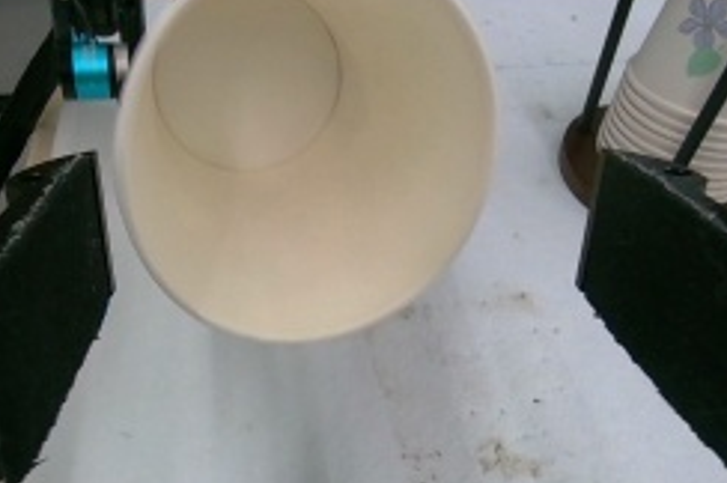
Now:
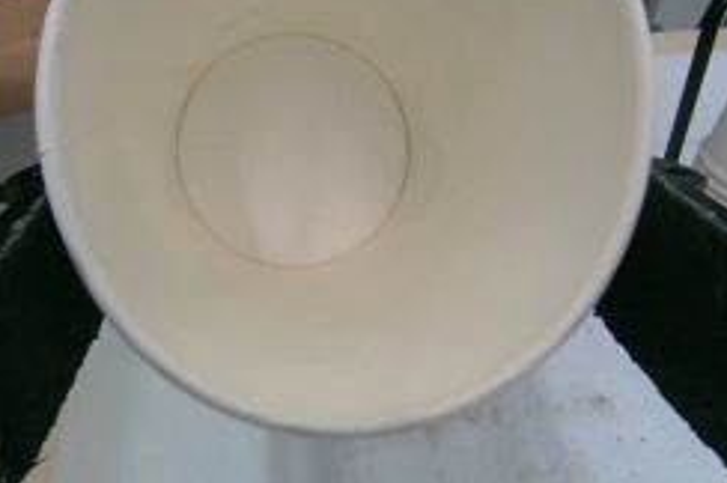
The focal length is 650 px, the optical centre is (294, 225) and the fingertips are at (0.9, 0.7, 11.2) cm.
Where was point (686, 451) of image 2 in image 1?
[593, 340]
